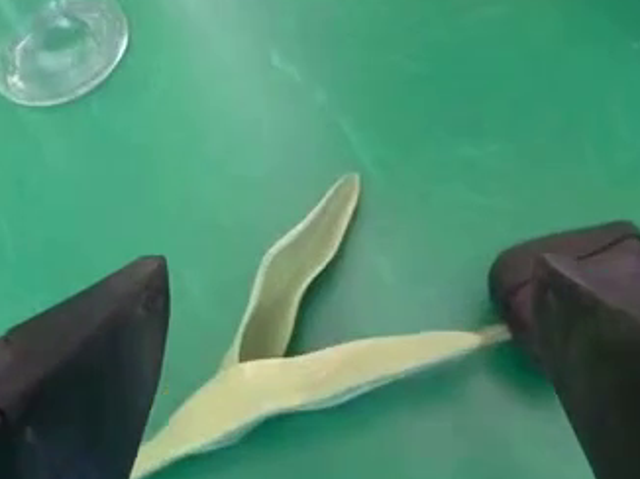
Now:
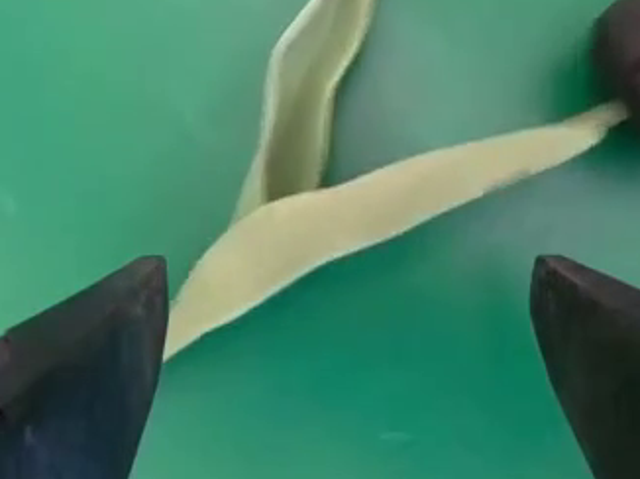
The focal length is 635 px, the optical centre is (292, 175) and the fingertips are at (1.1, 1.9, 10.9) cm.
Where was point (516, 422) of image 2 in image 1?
out of view
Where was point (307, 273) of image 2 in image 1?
[268, 417]
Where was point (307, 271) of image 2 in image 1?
[268, 415]
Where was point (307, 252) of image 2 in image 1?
[268, 400]
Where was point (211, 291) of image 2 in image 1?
[192, 420]
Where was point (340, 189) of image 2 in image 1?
[298, 358]
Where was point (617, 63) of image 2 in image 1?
[500, 290]
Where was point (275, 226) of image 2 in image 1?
[245, 379]
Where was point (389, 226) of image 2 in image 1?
[326, 388]
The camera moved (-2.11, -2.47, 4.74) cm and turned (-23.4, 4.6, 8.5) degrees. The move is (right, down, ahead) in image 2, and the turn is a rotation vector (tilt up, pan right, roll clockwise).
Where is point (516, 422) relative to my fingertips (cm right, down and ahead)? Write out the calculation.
Match in image 1: out of view, so can't triangulate
Estimated depth ≈ 13.2 cm
Right of the camera = (x - centre x) * depth / focal length = (516 - 292) * 13.2 / 635 = 4.7 cm
Down from the camera = (y - centre y) * depth / focal length = (422 - 175) * 13.2 / 635 = 5.1 cm
Offset = (right, down, depth) - fingertips = (4.7, 5.1, 13.2) - (1.1, 1.9, 10.9) = (3.6, 3.2, 2.3) cm
Between the fingers? no
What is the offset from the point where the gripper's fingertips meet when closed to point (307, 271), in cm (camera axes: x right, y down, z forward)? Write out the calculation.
Match in image 1: (268, 415)
Lens distortion: small
Without the rotation = (268, 415) rotated by (23.4, -4.6, -8.5) degrees = (234, 151)
Parallax in y = 151 - 271 = -120 px
Pixels from centre = 151 - 175 = -24 px
Depth = (focal length * move down - pixels from centre * move ahead) / parallax = (635 * (-2.47) - (-24) * 4.74) / (-120) = (-1568.45 - (-113.76)) / (-120) = -1454.69 / (-120) = 12.1 cm
Right of the camera = (x - centre x) * depth / focal length = (307 - 292) * 12.1 / 635 = 0.3 cm
Down from the camera = (y - centre y) * depth / focal length = (271 - 175) * 12.1 / 635 = 1.8 cm
Offset = (right, down, depth) - fingertips = (0.3, 1.8, 12.1) - (1.1, 1.9, 10.9) = (-0.8, -0.1, 1.2) cm
Between the fingers? maybe
